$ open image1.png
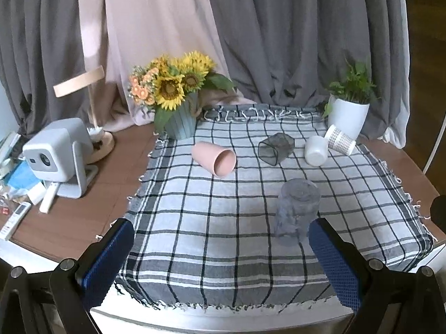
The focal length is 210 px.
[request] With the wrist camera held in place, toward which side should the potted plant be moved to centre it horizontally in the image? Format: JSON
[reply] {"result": "left"}
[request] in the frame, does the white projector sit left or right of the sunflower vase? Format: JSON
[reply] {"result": "left"}
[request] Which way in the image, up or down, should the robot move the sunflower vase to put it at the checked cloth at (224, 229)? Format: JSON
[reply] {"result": "down"}
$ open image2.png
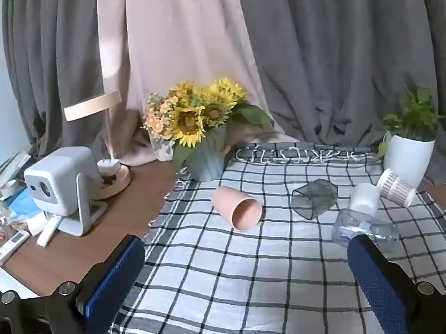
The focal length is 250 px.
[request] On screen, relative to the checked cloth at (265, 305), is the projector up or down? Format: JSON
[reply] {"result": "up"}
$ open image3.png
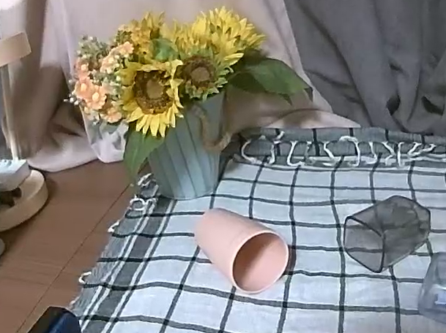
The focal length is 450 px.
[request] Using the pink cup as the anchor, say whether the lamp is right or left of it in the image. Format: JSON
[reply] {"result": "left"}
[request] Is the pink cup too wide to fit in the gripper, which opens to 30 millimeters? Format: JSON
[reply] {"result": true}
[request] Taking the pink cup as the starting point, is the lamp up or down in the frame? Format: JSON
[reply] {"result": "up"}
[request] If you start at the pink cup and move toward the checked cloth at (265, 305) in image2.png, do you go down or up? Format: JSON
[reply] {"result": "down"}
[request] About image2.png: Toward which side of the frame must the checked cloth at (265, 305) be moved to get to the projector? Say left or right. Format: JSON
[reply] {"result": "left"}
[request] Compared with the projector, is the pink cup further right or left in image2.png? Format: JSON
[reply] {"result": "right"}
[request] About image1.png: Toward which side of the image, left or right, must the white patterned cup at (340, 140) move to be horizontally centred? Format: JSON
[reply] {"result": "left"}
